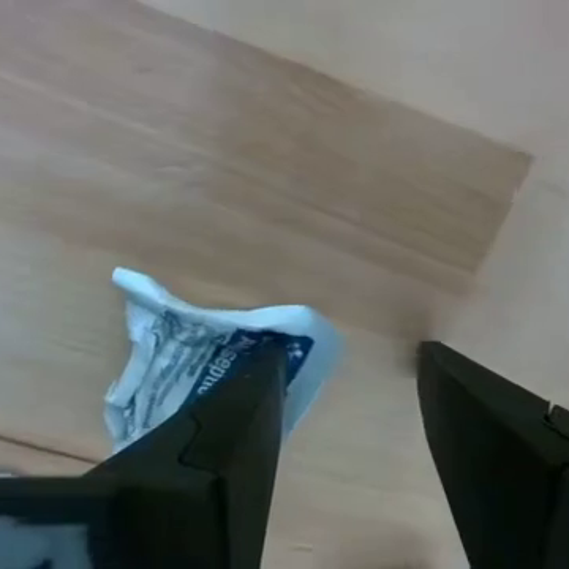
Input: how far to the white packet from the fingertips
[centimeters]
Output: Looks like 4 cm.
